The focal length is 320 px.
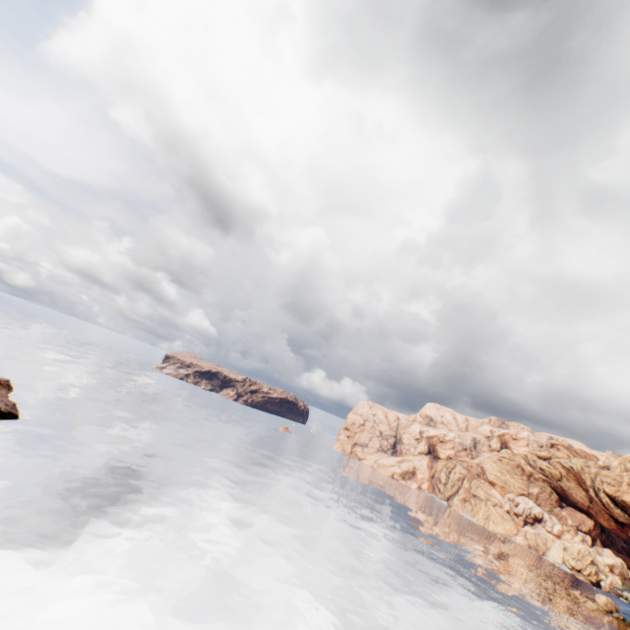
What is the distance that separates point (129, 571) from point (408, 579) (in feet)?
140

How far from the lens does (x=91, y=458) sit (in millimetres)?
49969

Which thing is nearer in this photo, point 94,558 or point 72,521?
point 94,558

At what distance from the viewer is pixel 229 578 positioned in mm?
35031

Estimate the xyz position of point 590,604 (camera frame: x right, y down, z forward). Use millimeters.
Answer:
(61359, 64652, 70250)

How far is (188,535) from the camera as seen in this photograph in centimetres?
4000

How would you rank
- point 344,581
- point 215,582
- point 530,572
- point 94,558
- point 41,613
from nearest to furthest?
point 41,613, point 94,558, point 215,582, point 344,581, point 530,572

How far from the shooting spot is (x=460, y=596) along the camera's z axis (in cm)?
5194

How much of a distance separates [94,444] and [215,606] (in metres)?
38.8

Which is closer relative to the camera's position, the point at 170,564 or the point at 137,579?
the point at 137,579

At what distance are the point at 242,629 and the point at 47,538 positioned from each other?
20718 mm

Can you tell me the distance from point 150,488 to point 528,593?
77208 mm

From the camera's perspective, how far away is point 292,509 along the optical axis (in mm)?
60656

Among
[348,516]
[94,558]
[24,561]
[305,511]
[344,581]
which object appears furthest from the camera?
[348,516]

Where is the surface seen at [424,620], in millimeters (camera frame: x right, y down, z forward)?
(14417, 40147, 41375)

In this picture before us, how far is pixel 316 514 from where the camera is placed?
62719 mm

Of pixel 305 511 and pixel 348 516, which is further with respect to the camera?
pixel 348 516

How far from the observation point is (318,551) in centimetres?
4847

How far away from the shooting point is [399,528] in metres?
73.8

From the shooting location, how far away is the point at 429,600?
46688 millimetres

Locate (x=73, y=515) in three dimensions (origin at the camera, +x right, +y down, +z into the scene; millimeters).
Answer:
(-27139, 22496, 35375)

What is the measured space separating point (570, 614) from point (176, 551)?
7781 centimetres

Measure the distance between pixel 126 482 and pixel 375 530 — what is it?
49.9 metres
